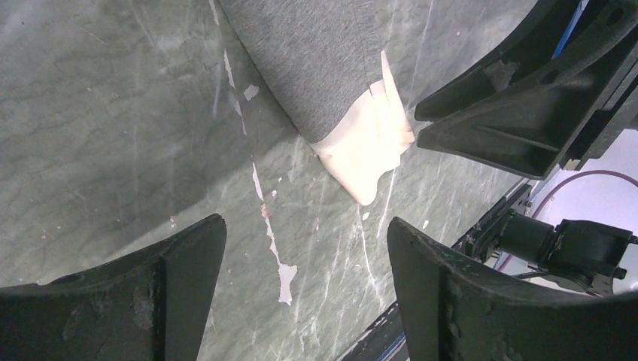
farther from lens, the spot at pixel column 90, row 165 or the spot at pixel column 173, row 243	the spot at pixel column 90, row 165
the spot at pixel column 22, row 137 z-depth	11.3 cm
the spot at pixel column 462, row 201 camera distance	38.6 cm
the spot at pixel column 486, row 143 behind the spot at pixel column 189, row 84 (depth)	6.1 cm
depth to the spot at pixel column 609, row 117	17.3 cm
